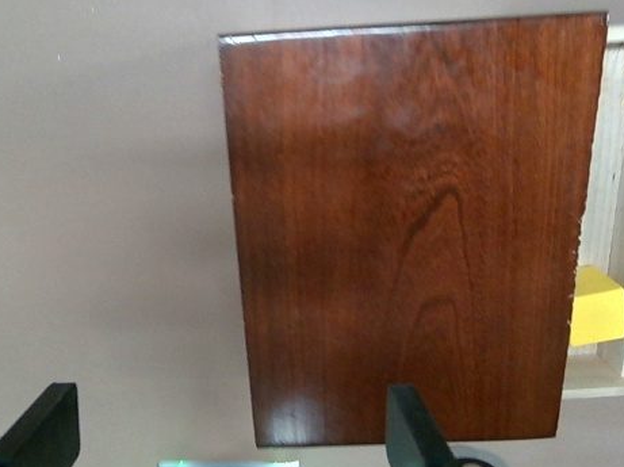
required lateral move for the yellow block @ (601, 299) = right
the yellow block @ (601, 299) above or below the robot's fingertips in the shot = above
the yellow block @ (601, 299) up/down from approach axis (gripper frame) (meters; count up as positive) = -0.049
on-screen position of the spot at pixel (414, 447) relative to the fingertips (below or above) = below
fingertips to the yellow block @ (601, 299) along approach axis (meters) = 0.276
